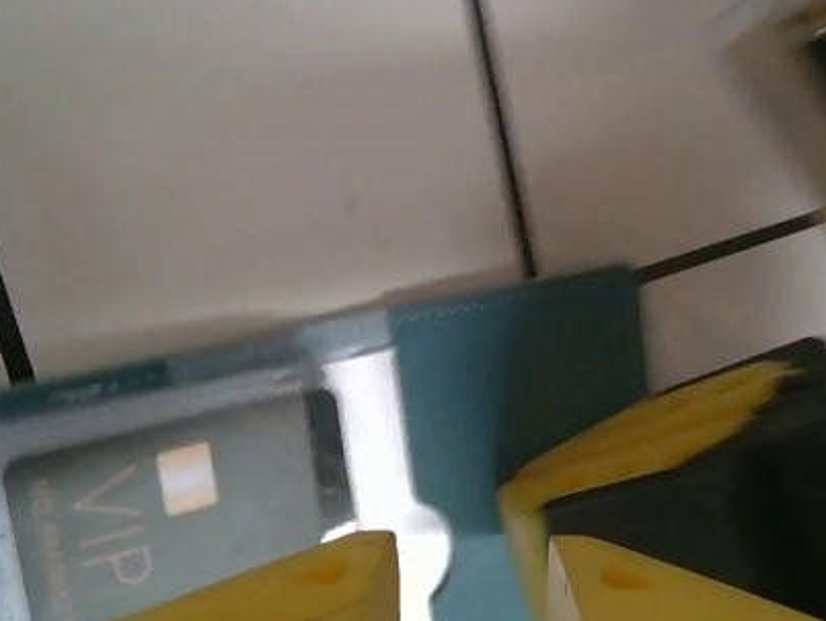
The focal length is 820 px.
### Gust hitting the grey card marked VIP near [159, 498] on its outward-facing side: would it move left or right in the photo?
A: left B: right
B

### Would the centre of the photo get closer to the grey card marked VIP near [159, 498] if the grey card marked VIP near [159, 498] were nudged slightly rightward?
A: yes B: no
A

